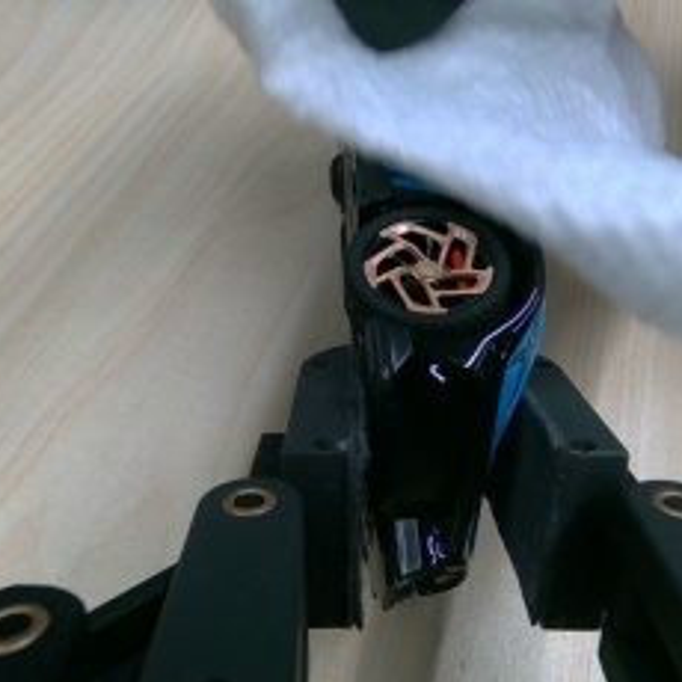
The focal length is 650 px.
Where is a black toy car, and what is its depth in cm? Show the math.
Location: (443, 274)
Opposite edges: (361, 378), (532, 362)
Size in the image = sqrt((532 - 361)^2 + (378 - 362)^2) = 172 px
Physical size: about 2.2 cm
Distance = focal length * physical size / size in the image = 650 * 2.2 / 172 = 8.3 cm
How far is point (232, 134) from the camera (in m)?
0.200
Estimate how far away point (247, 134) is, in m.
0.200
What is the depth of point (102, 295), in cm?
16.2
